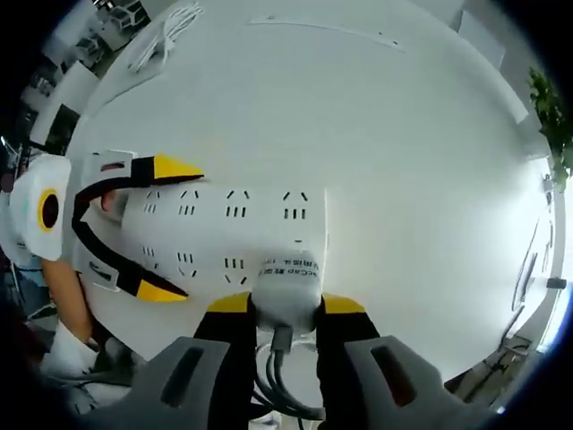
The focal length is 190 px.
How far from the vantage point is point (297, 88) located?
18.3 cm

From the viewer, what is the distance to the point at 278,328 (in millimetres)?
88

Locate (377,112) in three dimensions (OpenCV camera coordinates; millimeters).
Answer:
(105, -118, 179)

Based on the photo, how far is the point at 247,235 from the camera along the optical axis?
141 millimetres

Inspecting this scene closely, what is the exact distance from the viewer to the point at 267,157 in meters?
0.176

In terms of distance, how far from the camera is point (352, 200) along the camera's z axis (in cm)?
17.1

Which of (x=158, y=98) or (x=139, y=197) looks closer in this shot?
(x=139, y=197)

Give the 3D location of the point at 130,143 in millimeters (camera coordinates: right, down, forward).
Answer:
(-220, -99, 185)

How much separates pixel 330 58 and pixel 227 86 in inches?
5.63

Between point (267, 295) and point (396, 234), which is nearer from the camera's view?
point (267, 295)

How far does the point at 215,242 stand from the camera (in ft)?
0.460

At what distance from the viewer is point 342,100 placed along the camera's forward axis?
18.1cm

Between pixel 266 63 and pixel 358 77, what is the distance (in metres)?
0.121

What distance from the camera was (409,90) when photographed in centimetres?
18.2

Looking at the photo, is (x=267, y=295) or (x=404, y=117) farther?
(x=404, y=117)

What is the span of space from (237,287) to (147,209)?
0.115 metres

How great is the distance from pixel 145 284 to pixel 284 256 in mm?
125

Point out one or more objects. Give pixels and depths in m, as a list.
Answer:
- power strip (228, 235): 0.140 m
- charger (288, 285): 0.093 m
